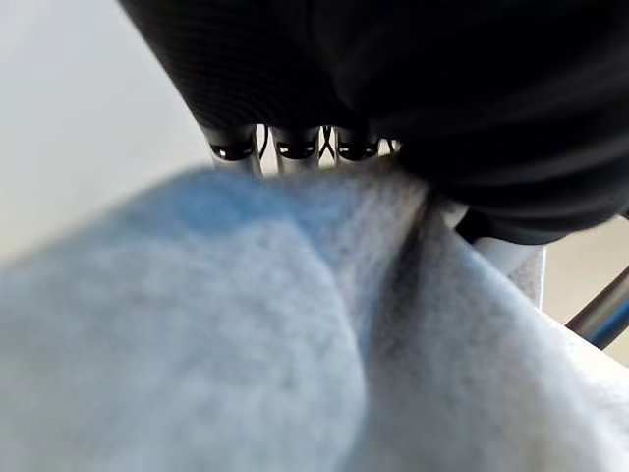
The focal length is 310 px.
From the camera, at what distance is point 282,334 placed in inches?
2.93

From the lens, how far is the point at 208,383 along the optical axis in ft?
0.215

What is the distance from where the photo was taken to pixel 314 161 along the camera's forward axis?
0.131 metres

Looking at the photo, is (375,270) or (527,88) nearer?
(527,88)

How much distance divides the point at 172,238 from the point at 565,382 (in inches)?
4.18

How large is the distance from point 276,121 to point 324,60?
0.094 ft

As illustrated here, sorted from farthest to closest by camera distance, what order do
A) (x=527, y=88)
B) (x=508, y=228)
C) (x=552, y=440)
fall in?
1. (x=508, y=228)
2. (x=552, y=440)
3. (x=527, y=88)

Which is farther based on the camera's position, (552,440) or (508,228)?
(508,228)

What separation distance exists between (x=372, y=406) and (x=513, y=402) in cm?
3.6

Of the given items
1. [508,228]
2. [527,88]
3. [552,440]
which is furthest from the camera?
[508,228]

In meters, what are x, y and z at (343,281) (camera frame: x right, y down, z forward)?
(0.006, 0.008, 0.085)

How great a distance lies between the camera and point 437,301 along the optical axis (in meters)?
0.094

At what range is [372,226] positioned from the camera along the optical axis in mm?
91

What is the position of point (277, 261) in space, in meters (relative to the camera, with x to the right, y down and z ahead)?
(-0.011, 0.002, 0.080)

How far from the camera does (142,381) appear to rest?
6.2 cm

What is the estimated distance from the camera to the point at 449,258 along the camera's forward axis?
0.095m

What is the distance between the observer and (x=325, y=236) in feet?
0.281

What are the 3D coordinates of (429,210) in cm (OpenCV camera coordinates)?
(3.6, -1.4, 10.2)

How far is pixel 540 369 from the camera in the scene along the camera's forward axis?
8.1 centimetres

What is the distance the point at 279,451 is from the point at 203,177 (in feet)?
0.224

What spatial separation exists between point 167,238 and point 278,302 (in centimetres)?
3.1

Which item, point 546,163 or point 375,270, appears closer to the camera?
point 546,163
